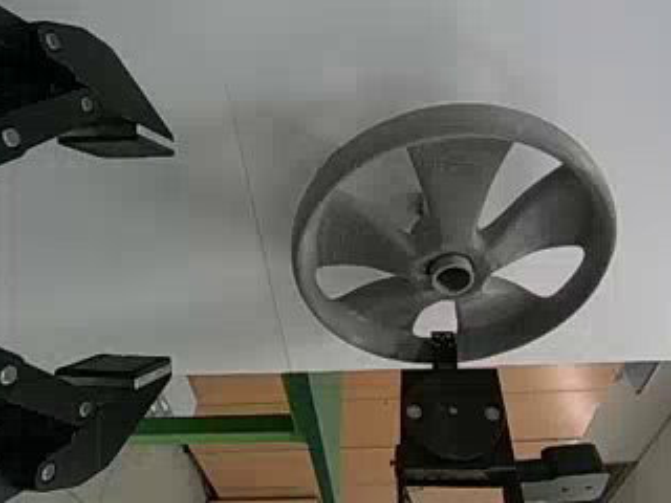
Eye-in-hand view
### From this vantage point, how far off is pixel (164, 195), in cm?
about 49.1 cm

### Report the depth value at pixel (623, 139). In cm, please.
about 42.5 cm

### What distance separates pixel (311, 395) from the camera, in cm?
about 74.6 cm

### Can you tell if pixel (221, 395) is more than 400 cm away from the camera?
no

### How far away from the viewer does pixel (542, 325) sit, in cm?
about 45.5 cm

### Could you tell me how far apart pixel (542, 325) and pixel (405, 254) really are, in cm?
about 17.5 cm

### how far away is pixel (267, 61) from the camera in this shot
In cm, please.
about 39.8 cm

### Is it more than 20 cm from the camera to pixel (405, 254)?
yes

